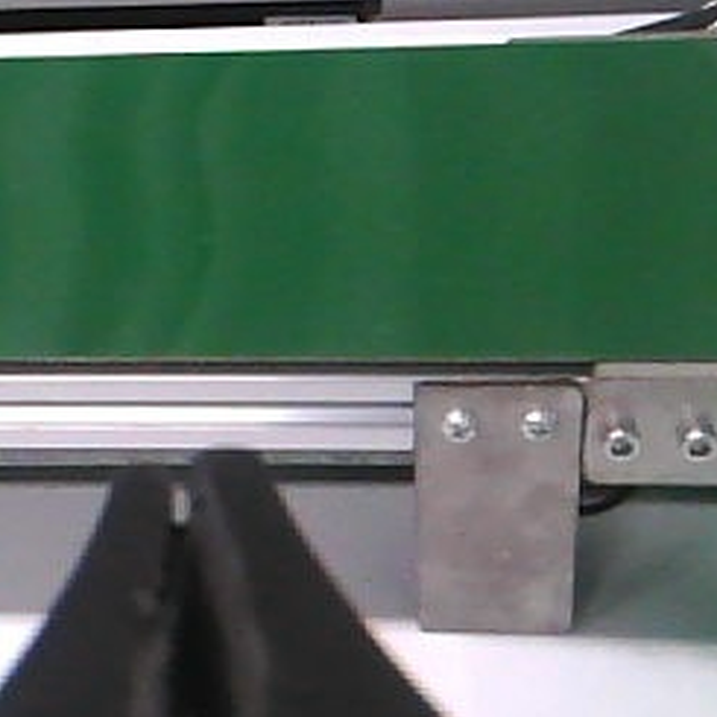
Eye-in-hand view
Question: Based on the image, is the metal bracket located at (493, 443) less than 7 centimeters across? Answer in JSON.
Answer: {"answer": true}

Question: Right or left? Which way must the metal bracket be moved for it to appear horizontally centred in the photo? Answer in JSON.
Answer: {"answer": "left"}

